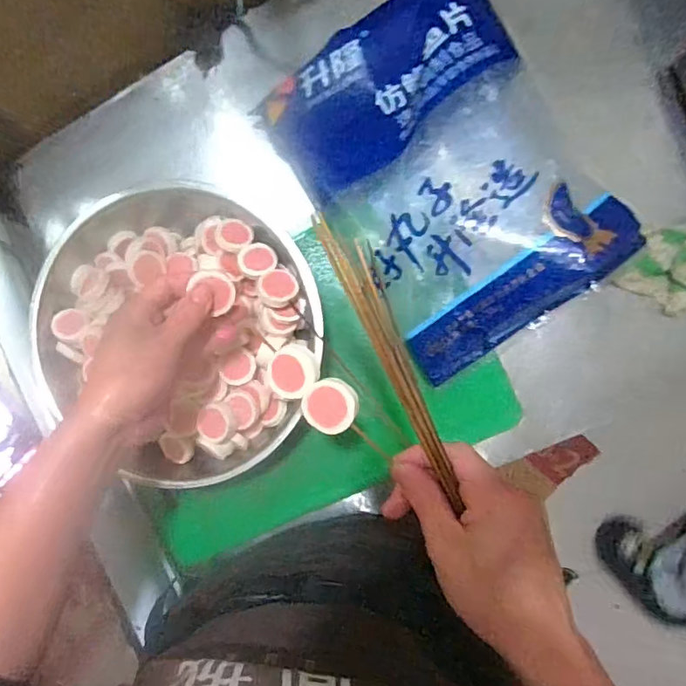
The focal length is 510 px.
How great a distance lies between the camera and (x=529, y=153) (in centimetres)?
52.7

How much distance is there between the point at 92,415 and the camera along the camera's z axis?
1.118ft

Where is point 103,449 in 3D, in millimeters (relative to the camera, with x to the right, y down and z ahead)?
(-180, 80, 347)

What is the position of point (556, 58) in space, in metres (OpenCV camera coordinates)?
(0.218, -0.297, 0.658)

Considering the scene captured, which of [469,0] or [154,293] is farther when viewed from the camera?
[469,0]

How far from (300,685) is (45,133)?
26.47 inches

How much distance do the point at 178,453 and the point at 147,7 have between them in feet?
1.669

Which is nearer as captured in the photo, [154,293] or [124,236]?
[154,293]

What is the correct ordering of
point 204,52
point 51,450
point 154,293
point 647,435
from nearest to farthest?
point 51,450 < point 154,293 < point 204,52 < point 647,435

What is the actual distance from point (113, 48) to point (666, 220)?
65.4 centimetres

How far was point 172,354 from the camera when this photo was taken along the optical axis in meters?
0.378

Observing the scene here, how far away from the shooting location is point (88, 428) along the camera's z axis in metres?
0.338

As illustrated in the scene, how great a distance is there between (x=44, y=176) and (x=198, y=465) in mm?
422

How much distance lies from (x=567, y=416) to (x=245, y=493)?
0.393 meters

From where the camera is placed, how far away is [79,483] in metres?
0.336

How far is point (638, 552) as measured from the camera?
1319 millimetres

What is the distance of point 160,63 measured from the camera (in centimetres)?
64.5

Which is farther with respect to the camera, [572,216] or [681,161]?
[681,161]

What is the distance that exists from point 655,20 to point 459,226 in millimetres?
329

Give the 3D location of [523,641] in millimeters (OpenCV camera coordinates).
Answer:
(103, 178, 298)

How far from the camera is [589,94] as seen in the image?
664 mm

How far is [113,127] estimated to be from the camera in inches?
25.63

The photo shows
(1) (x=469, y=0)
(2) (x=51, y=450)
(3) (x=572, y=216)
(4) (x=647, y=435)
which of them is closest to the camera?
(2) (x=51, y=450)
